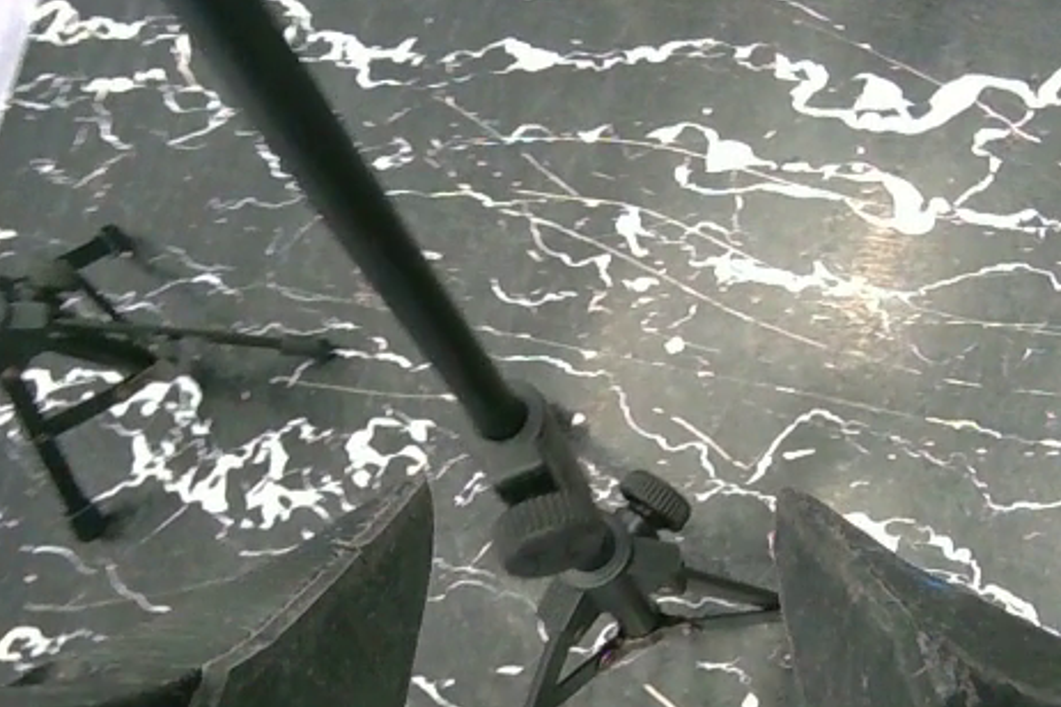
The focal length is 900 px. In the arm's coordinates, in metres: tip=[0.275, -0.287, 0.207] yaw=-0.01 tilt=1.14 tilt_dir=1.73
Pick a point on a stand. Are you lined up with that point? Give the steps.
Stand: pixel (579, 554)
Where the gripper would land if it went straight down: (785, 566)
Gap right in the image: about -0.015 m
Gap up in the image: about -0.005 m
Image right, in the arm's axes = (cos(yaw), sin(yaw)) = (cos(-0.01), sin(-0.01)) = (1.000, -0.010)
Image up, in the arm's axes = (-sin(yaw), cos(yaw)) = (0.010, 1.000)
Move = gap right * image right + gap up * image up = -0.015 * (1.000, -0.010) + (-0.005) * (0.010, 1.000) = (-0.015, -0.005) m
New position = tip + move = (0.275, -0.287) + (-0.015, -0.005) = (0.260, -0.292) m
Length of the move = sqrt((-0.015)^2 + (-0.005)^2) = 0.016 m
Lined up (within 0.02 m)? 0.016 < 0.02, so yes
